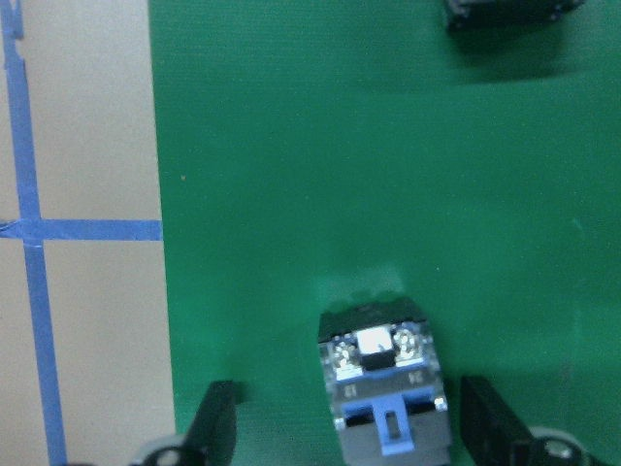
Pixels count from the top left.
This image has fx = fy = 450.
Looking at this photo, would you say the spot at (61, 155) is nearer to the camera than the spot at (241, 392)?

no

Please estimate how far the spot at (241, 392) lies from the spot at (452, 121). Measure in inches. No need to be exact.

4

Depth estimate for the spot at (482, 368), please. Measure in inches. No need to be exact.

6

